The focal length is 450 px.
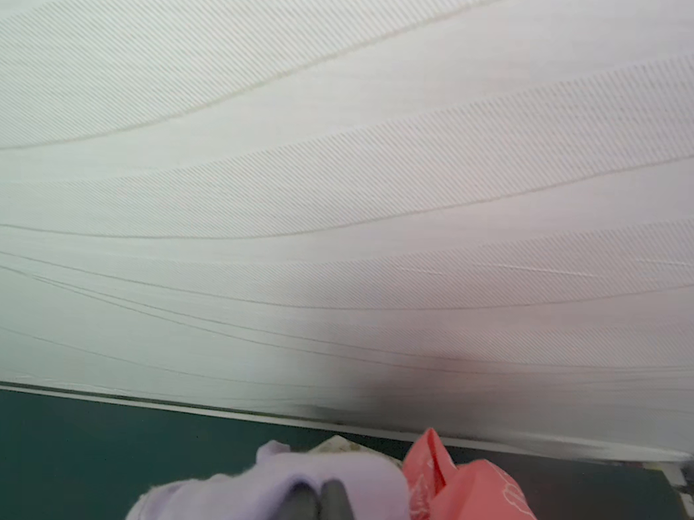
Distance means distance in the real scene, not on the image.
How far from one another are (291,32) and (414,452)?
36.1 cm

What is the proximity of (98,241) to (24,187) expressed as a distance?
2.33 inches

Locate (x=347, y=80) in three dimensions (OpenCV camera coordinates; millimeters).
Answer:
(-1, -85, 225)

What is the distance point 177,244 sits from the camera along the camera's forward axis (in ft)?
1.056

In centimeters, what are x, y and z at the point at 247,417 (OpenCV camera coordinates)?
(-11.9, 17.3, 51.9)

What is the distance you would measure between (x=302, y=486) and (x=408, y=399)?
40.5 cm

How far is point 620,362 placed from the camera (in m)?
0.408

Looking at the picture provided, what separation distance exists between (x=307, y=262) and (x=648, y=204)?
21.3cm

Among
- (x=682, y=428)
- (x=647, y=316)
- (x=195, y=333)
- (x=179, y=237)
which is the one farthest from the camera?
(x=682, y=428)

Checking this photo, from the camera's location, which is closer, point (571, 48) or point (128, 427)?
point (571, 48)

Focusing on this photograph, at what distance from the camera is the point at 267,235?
1.018 ft

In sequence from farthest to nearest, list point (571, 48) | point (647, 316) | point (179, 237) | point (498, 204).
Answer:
1. point (647, 316)
2. point (179, 237)
3. point (498, 204)
4. point (571, 48)

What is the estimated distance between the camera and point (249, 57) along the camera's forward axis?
218 mm

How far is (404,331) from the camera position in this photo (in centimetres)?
39.2

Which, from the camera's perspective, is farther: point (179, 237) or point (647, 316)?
point (647, 316)

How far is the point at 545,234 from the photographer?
29.9 centimetres

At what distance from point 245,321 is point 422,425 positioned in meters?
0.245

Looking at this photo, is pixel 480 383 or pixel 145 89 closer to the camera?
pixel 145 89

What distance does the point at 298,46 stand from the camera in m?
0.213

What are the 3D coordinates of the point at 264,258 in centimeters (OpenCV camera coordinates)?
(-6.2, -0.1, 32.9)

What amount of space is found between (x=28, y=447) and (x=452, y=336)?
47.5 cm

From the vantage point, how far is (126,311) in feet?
1.300

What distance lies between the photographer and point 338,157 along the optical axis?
259 millimetres
